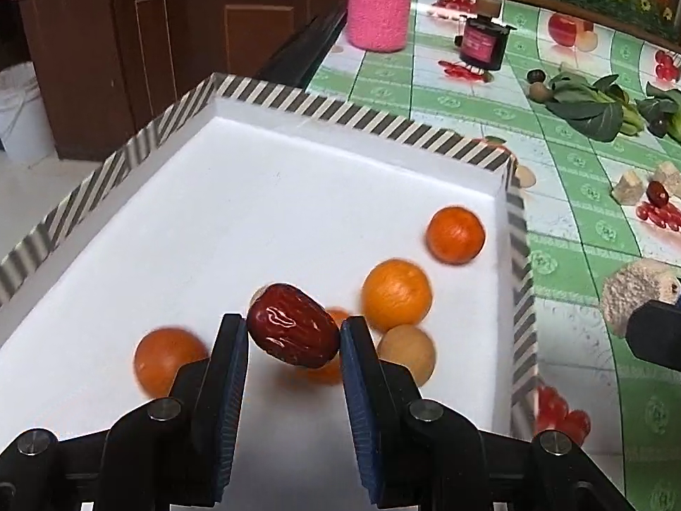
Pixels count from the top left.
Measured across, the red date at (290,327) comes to 1.9 cm.
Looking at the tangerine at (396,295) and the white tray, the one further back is the white tray.
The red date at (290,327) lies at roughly 11.5 cm from the camera.
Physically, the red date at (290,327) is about 2.7 cm in length.
